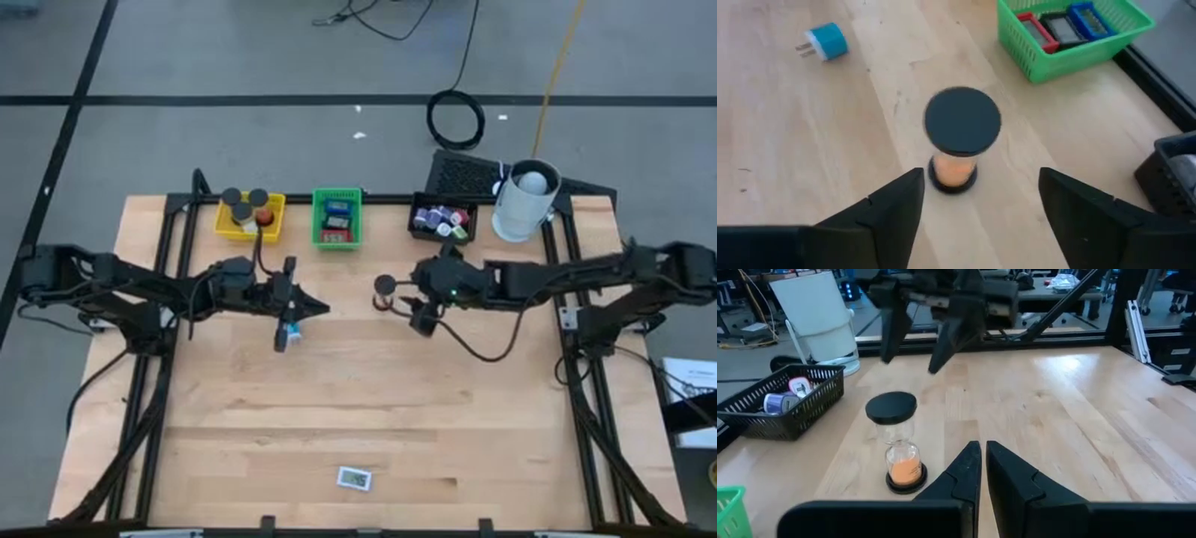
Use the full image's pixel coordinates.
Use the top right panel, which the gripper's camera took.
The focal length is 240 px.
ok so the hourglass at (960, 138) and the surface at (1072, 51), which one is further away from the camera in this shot surface at (1072, 51)
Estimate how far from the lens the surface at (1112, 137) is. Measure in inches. 10
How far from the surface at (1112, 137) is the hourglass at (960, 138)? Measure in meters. 0.21
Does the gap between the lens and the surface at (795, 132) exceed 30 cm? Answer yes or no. No.
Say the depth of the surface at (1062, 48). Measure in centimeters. 28
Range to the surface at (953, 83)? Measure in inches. 11
